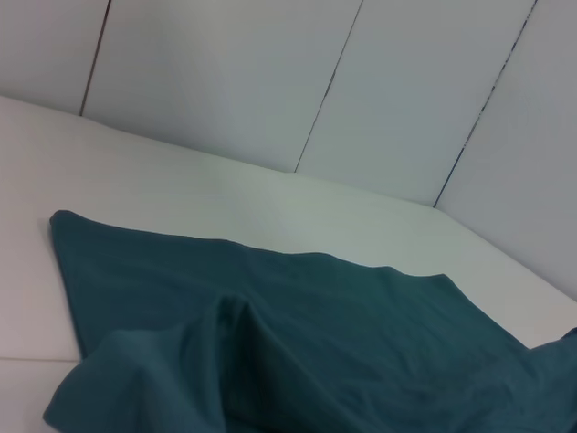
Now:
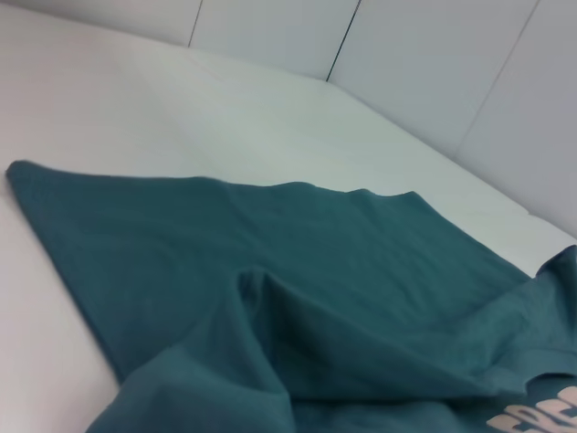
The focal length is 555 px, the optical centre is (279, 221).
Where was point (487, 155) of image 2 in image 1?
out of view
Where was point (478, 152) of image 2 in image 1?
out of view
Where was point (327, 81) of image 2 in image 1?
[433, 207]
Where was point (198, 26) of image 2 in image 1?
[304, 154]
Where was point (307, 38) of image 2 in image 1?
[413, 167]
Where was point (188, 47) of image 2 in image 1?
[292, 174]
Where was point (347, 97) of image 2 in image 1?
[455, 228]
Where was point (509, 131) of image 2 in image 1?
out of view
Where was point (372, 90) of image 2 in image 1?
[484, 223]
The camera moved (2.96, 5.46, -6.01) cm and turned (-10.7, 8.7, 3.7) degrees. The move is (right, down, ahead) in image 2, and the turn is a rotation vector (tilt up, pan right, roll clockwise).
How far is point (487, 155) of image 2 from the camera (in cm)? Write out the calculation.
Same point in image 1: out of view, so can't triangulate
Depth by eye ≈ 105.6 cm
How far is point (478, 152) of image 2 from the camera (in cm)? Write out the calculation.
Same point in image 1: out of view, so can't triangulate
Depth by eye ≈ 106.7 cm
